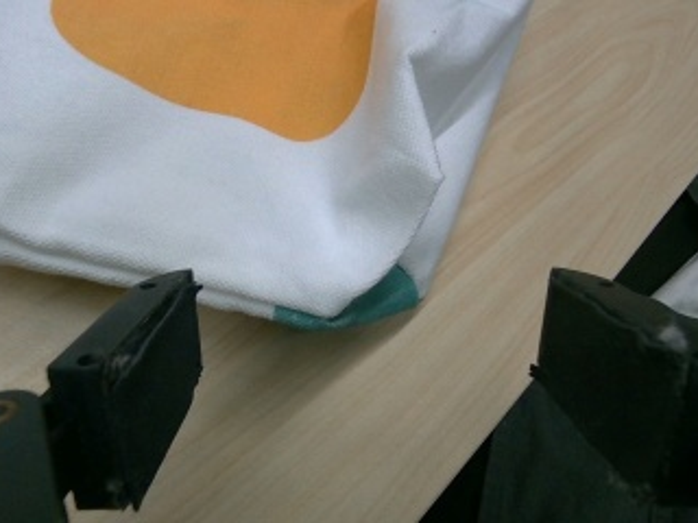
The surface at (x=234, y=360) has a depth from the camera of 0.149 m.
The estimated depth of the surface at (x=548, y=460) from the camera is 0.219 m.
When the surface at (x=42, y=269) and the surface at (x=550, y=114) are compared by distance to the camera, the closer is the surface at (x=42, y=269).
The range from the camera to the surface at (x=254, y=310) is 0.148 m.
